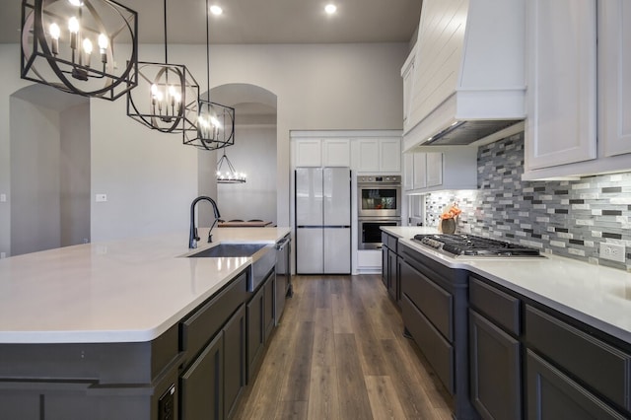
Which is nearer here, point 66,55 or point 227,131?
point 66,55

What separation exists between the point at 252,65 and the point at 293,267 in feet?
11.3

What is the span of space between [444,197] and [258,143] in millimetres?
6470

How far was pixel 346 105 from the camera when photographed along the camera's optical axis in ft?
16.4

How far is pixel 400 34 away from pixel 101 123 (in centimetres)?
506

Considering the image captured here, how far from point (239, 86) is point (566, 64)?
470 centimetres

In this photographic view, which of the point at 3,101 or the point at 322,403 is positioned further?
the point at 3,101

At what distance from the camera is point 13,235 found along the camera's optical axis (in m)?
4.82

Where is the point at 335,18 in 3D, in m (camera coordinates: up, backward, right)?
(2.76, -4.26, 0.29)

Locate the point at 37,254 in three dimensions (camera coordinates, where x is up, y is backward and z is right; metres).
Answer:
(-0.27, -1.78, -1.67)

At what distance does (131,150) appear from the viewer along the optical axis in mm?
4926

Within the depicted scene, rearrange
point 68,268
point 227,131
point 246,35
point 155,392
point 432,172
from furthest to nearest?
point 227,131 → point 246,35 → point 432,172 → point 68,268 → point 155,392

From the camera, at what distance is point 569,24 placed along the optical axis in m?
1.25

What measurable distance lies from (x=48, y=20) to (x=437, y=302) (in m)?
2.56

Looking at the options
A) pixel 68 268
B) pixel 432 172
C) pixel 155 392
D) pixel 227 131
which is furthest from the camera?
pixel 227 131

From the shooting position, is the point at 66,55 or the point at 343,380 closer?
the point at 343,380

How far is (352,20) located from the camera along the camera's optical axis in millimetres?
4305

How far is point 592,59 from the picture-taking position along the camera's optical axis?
113cm

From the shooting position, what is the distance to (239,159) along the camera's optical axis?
344 inches

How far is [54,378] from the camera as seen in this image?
753mm

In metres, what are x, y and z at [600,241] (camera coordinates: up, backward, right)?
(-0.15, -1.45, 1.39)

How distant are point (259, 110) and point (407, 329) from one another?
22.7 ft

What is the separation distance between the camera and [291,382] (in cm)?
198
